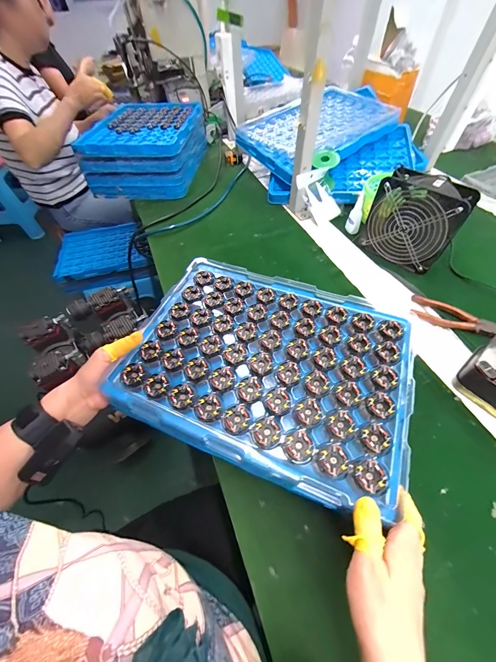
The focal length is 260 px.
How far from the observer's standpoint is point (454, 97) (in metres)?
0.608

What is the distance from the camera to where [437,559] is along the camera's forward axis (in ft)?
0.910

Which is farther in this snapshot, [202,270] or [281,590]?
[202,270]

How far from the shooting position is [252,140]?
2.278ft

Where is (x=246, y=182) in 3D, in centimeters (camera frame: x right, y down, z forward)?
(-0.5, -43.8, 75.8)

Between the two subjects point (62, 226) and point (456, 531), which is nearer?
point (456, 531)

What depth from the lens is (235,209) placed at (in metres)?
0.671

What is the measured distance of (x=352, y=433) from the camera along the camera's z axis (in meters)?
0.295

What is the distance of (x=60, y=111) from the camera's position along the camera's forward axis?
0.826m

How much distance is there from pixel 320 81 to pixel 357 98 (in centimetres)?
44.8

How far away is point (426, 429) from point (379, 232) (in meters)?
0.375

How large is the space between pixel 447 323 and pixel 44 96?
1.321 metres

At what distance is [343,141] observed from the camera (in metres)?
0.671

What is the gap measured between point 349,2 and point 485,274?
1000 mm

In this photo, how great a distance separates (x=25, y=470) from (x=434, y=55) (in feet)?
8.993

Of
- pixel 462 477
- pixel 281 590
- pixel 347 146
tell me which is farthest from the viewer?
pixel 347 146

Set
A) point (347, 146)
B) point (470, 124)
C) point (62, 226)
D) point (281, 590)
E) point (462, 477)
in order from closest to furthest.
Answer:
1. point (281, 590)
2. point (462, 477)
3. point (347, 146)
4. point (470, 124)
5. point (62, 226)

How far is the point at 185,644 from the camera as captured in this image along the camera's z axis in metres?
0.183

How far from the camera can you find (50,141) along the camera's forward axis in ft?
2.700

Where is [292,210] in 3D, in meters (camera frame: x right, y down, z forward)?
(0.113, -0.307, 0.657)

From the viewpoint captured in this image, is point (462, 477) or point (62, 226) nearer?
point (462, 477)

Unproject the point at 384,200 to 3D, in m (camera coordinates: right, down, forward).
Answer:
(0.255, -0.245, 0.482)

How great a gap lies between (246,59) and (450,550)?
1.836 m
